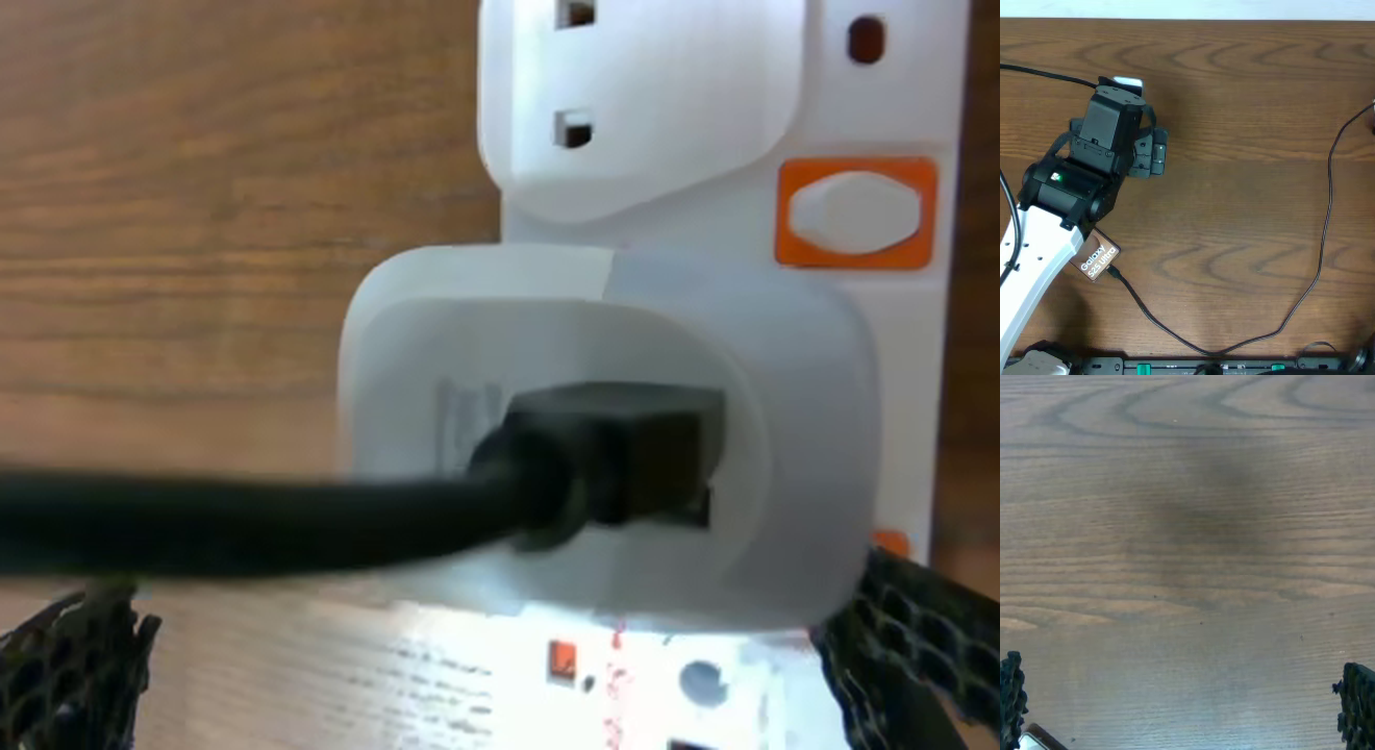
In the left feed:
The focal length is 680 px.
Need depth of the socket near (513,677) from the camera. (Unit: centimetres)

12.0

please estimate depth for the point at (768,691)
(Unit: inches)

4.2

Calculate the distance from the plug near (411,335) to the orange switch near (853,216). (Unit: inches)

2.6

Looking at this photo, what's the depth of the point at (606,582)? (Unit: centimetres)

7.9

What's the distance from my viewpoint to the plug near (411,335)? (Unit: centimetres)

8.7

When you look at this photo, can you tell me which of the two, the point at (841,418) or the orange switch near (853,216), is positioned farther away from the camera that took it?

orange switch near (853,216)

